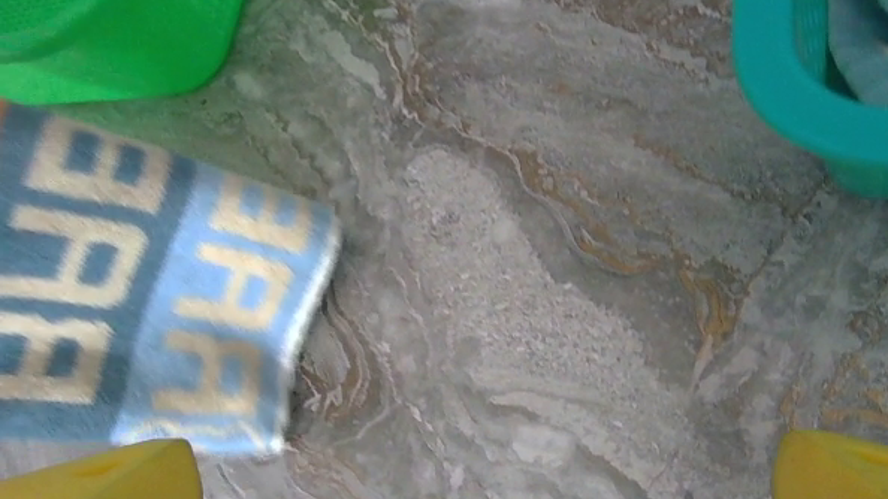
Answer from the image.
direction to move the striped towel seen at (150, 287) to reach the teal basket seen at (793, 91), left or right: right
the depth move for the teal basket seen at (793, 91) to reach the striped towel seen at (150, 287), relative to the camera, is farther
In this shot, the vertical image direction of the striped towel seen at (150, 287) with respect to the teal basket seen at (793, 91) is down.
